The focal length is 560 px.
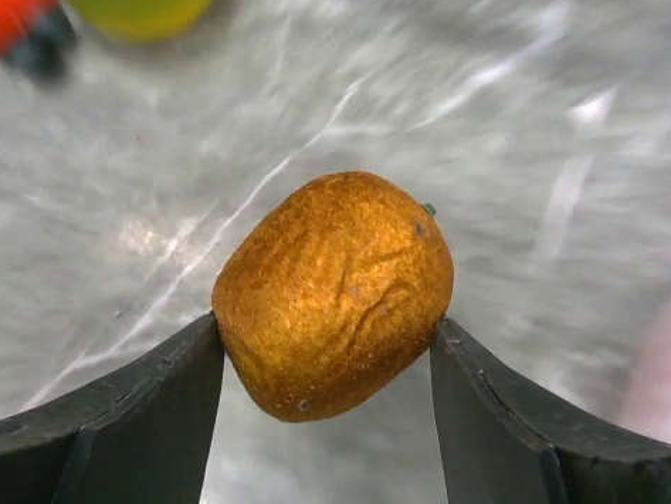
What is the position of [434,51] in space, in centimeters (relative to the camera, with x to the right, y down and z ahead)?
(4.7, -9.5, 26.5)

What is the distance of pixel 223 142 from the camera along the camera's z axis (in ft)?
0.831

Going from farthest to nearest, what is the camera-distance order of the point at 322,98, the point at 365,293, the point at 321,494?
the point at 322,98, the point at 321,494, the point at 365,293

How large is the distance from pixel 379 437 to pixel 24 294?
16.0 cm

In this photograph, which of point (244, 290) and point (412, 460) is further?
point (412, 460)

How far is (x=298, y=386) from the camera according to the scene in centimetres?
12.2

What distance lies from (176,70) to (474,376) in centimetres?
21.8

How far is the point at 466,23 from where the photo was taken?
0.881ft

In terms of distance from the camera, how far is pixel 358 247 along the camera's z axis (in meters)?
0.126

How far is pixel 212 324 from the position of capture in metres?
0.137

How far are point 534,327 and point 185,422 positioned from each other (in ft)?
0.549

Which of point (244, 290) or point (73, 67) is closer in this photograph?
point (244, 290)

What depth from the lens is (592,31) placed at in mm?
268

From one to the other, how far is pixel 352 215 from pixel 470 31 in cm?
17.8

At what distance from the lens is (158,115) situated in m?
0.256

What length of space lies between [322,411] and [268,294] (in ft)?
0.100

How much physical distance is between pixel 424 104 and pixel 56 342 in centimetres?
19.1

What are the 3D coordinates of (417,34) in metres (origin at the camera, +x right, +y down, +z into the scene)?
(0.039, -0.104, 0.267)

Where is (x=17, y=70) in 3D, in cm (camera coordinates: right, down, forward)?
(-14.7, -8.4, 26.1)

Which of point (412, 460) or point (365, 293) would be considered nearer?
point (365, 293)

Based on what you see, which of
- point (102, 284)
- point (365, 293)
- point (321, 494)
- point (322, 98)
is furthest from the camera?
point (322, 98)

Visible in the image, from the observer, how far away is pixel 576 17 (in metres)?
0.270

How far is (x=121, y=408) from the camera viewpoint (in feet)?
0.284
